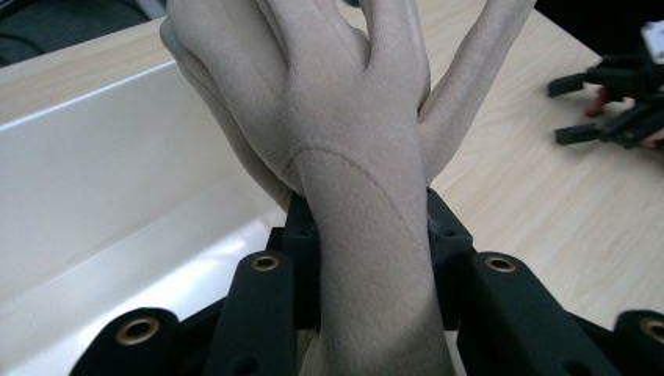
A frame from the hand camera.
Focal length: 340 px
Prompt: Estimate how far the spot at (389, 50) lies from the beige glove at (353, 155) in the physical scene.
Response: 4.4 centimetres

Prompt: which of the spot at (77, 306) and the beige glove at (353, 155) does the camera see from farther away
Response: the spot at (77, 306)

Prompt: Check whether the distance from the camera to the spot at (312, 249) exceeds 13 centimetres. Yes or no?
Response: no

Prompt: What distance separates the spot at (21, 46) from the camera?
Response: 118.1 centimetres

